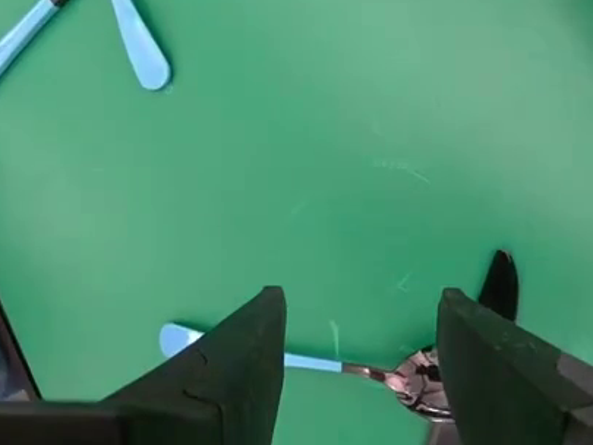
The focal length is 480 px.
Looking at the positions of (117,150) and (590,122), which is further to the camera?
(117,150)

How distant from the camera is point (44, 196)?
26.9 centimetres

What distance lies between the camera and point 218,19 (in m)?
0.227

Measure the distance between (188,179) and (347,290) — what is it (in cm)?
9.6

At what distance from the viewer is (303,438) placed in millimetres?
223

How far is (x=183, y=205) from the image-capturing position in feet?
0.785

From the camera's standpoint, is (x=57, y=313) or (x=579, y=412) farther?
(x=57, y=313)

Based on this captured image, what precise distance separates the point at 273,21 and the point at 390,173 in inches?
3.53

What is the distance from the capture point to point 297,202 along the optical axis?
0.717ft

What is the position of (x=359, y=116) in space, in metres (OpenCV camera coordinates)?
(0.028, -0.047, 0.206)

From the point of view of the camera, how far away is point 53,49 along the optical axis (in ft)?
0.858

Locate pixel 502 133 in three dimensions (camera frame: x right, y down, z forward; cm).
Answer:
(8.3, -3.6, 18.7)

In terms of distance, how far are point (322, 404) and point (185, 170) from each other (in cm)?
13.1

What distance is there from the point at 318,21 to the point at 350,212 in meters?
0.087

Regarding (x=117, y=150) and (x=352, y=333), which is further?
(x=117, y=150)

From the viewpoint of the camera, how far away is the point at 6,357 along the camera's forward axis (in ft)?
0.949

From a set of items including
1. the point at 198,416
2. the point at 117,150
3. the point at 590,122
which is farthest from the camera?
the point at 117,150

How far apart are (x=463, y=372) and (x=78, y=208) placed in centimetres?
23.3

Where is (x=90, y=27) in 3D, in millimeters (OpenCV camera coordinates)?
(-109, -104, 253)

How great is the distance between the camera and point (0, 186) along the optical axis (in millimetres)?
279

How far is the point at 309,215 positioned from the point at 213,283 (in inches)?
2.39

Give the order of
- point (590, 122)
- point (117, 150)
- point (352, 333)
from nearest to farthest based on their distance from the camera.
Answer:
point (590, 122) → point (352, 333) → point (117, 150)

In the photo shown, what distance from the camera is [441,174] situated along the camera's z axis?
0.196 m
